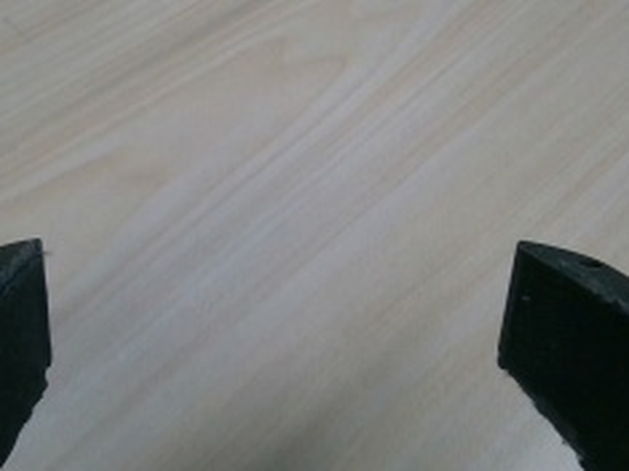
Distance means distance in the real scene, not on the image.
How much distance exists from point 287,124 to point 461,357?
0.290 feet

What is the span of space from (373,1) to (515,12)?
2.07 inches

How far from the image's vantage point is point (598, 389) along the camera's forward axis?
0.084 meters

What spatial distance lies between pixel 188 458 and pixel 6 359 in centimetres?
7.3

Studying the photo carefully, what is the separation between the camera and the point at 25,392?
0.080 meters

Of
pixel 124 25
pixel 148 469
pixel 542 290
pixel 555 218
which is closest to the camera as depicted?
pixel 542 290

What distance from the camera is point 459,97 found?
20.5 centimetres

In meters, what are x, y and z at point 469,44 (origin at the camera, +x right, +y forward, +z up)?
(0.054, 0.218, 0.069)

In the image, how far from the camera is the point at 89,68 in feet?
0.635

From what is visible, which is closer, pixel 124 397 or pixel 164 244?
pixel 124 397

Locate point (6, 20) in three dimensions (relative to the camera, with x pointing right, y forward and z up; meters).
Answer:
(-0.114, 0.201, 0.081)

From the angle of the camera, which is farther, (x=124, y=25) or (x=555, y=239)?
(x=124, y=25)

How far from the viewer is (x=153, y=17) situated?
209mm

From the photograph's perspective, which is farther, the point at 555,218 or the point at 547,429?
the point at 555,218

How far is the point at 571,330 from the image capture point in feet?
0.288

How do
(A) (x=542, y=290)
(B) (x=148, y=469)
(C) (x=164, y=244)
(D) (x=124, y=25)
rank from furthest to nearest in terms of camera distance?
(D) (x=124, y=25) > (C) (x=164, y=244) > (B) (x=148, y=469) > (A) (x=542, y=290)

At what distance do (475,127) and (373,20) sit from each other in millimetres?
58

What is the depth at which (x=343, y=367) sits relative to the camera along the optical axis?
0.153 metres

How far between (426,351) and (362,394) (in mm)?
21

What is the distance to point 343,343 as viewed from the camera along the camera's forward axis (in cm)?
15.6

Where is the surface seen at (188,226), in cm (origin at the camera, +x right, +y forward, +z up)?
(-3.7, 16.7, 0.3)

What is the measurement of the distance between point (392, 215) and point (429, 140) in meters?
0.032

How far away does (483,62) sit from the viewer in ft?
0.703
